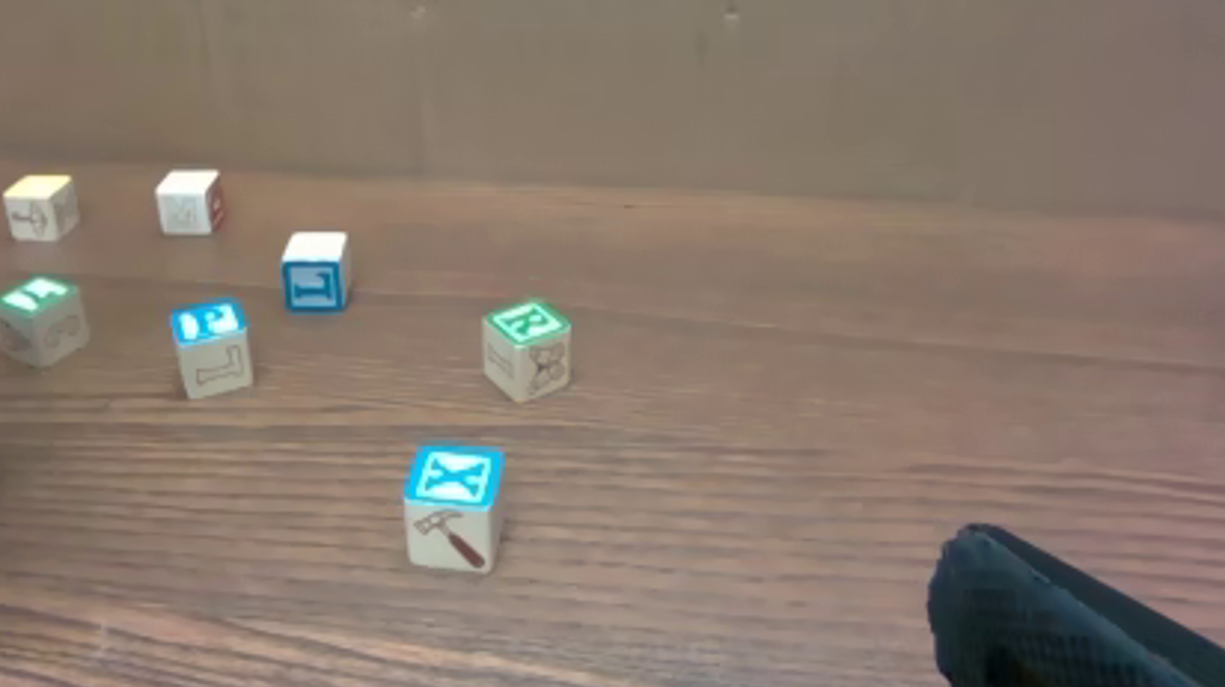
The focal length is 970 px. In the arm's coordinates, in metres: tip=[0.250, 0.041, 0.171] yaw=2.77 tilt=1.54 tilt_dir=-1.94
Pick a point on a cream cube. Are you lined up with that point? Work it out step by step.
Cream cube: pixel (43, 328)
Where the gripper would land if it went straight down: below the image
Gap right in the image ≈ -0.210 m
Gap up in the image ≈ 0.312 m
Image right, in the arm's axes = (cos(yaw), sin(yaw)) = (cos(2.77), sin(2.77)) = (-0.932, 0.363)
Image up, in the arm's axes = (-sin(yaw), cos(yaw)) = (-0.363, -0.932)
Move = gap right × image right + gap up × image up = -0.210 × (-0.932, 0.363) + 0.312 × (-0.363, -0.932) = (0.082, -0.367) m
Goal = tip + move = (0.250, 0.041) + (0.082, -0.367) = (0.332, -0.326) m
Distance to move = √(0.082² + (-0.367)²) = 0.376 m
Lined up (within 0.02 m)? 0.376 ≥ 0.02, so no
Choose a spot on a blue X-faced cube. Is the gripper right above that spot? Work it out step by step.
Blue X-faced cube: pixel (319, 248)
Where the gripper would land if it went straight down: below the image
Gap right in the image ≈ -0.085 m
Gap up in the image ≈ 0.365 m
Image right, in the arm's axes = (cos(yaw), sin(yaw)) = (cos(2.77), sin(2.77)) = (-0.932, 0.363)
Image up, in the arm's axes = (-sin(yaw), cos(yaw)) = (-0.363, -0.932)
Move = gap right × image right + gap up × image up = -0.085 × (-0.932, 0.363) + 0.365 × (-0.363, -0.932) = (-0.053, -0.371) m
Goal = tip + move = (0.250, 0.041) + (-0.053, -0.371) = (0.197, -0.330) m
Distance to move = √((-0.053)² + (-0.371)²) = 0.375 m
Lined up (within 0.02 m)? 0.375 ≥ 0.02, so no
